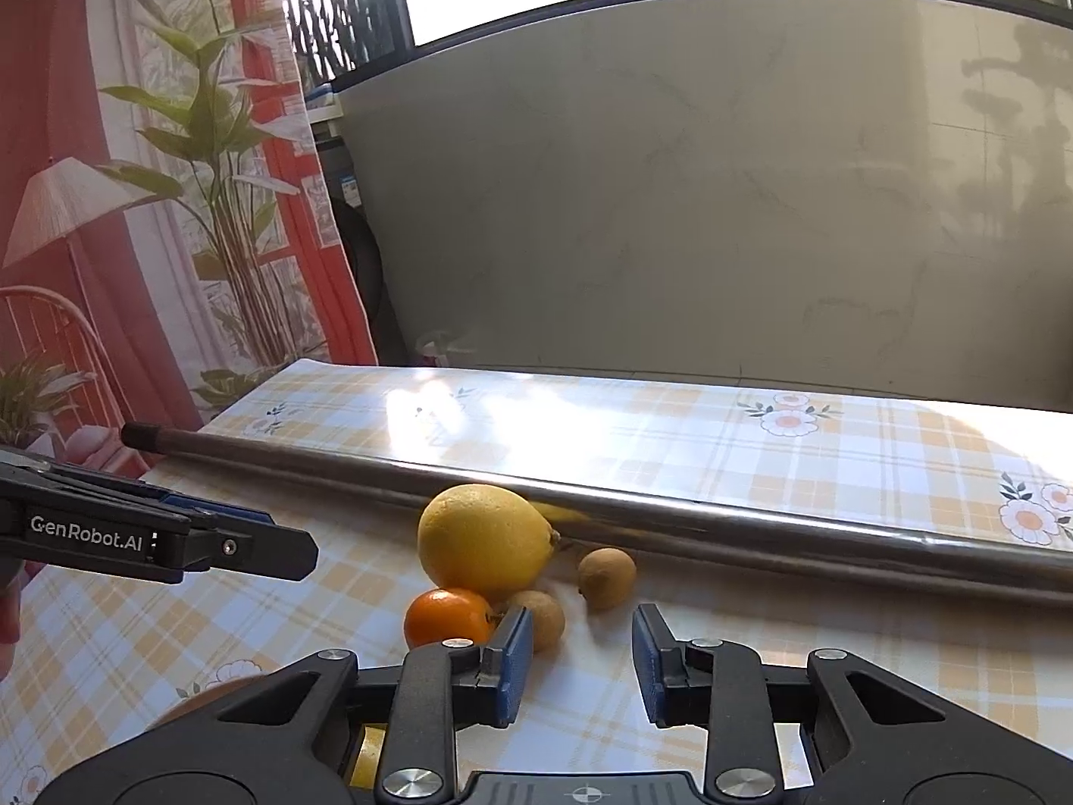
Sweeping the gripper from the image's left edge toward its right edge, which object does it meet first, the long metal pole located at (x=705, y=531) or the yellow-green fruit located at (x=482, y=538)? The yellow-green fruit
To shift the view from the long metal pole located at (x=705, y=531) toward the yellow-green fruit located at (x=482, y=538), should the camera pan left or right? Left
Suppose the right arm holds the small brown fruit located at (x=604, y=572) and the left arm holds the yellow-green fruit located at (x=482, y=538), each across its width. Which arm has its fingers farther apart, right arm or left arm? Left arm
